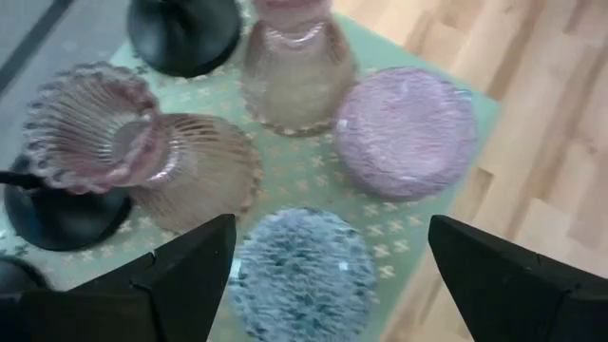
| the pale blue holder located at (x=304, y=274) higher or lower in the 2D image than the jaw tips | lower |
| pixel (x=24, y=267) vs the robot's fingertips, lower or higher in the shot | lower |
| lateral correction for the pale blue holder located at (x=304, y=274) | left |
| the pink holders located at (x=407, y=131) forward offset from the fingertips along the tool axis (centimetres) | 3.7 |
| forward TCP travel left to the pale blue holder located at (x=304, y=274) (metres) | 0.008 |
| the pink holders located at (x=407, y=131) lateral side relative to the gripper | right |
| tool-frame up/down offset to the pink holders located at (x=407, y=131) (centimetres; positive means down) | -2.7 |
